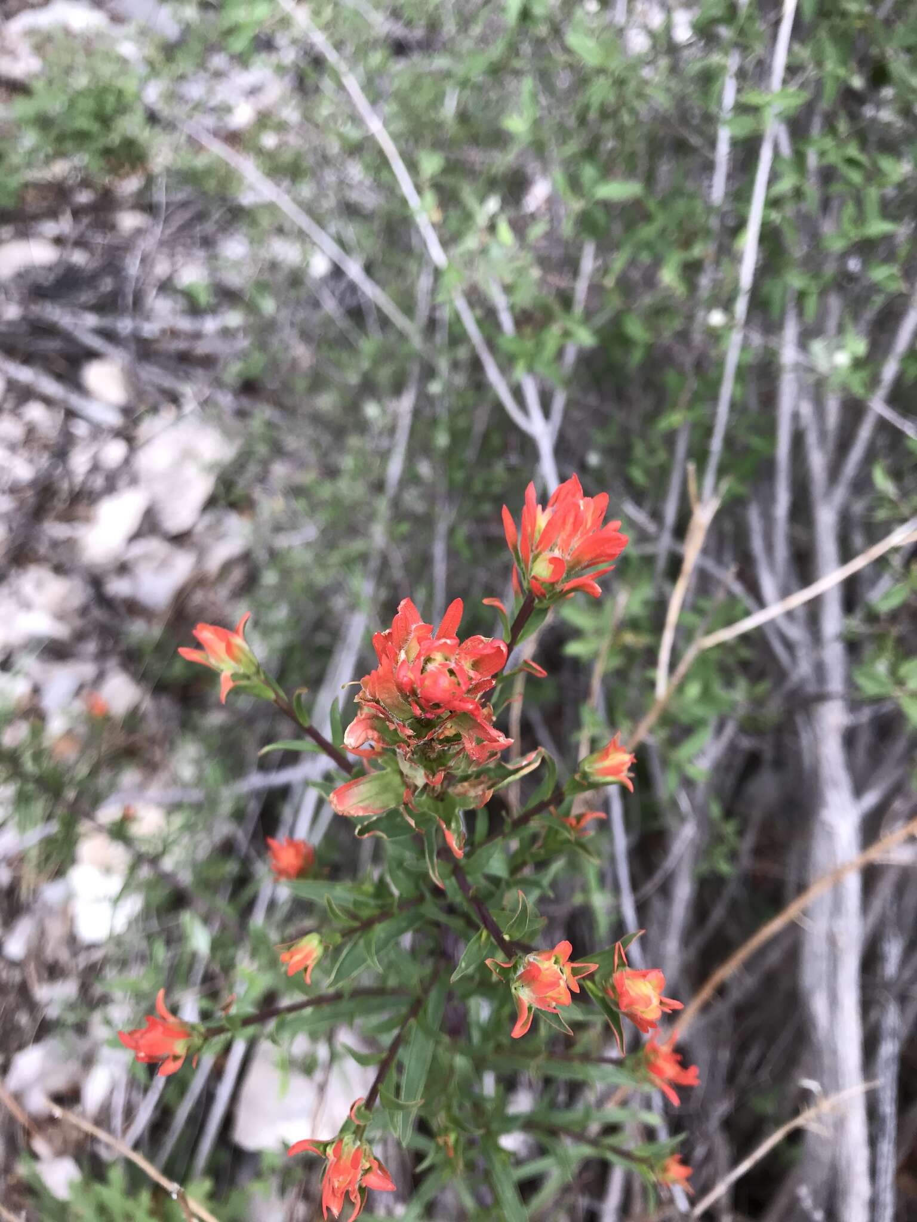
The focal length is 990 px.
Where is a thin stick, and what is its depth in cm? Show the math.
Location: (298, 220)
Edges: (157, 110), (421, 338)
Span in pixels = sqrt((421 - 157)^2 + (338 - 110)^2) = 349 px
True span ≈ 28.0 cm
Depth = focal length * true span / span in pixels = 990 * 28.0 / 349 = 79.4 cm
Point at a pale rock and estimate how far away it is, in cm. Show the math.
Location: (296, 1096)
Edges: (233, 1126), (371, 1065)
Span in pixels = sqrt((371 - 233)^2 + (1126 - 1065)^2) = 151 px
True span ≈ 10.4 cm
Depth = focal length * true span / span in pixels = 990 * 10.4 / 151 = 68.2 cm
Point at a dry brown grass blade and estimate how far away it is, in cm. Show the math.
Location: (777, 1140)
Edges: (691, 1211), (877, 1082)
Span in pixels = sqrt((877 - 691)^2 + (1211 - 1082)^2) = 226 px
True span ≈ 10.8 cm
Depth = focal length * true span / span in pixels = 990 * 10.8 / 226 = 47.3 cm
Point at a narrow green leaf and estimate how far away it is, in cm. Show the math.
Location: (419, 1057)
Edges: (399, 1139), (440, 978)
Span in pixels = sqrt((440 - 399)^2 + (1139 - 978)^2) = 166 px
True span ≈ 6.7 cm
Depth = focal length * true span / span in pixels = 990 * 6.7 / 166 = 40.0 cm
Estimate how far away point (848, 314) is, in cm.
64.7
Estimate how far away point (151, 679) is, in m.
0.99
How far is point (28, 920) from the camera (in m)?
0.82
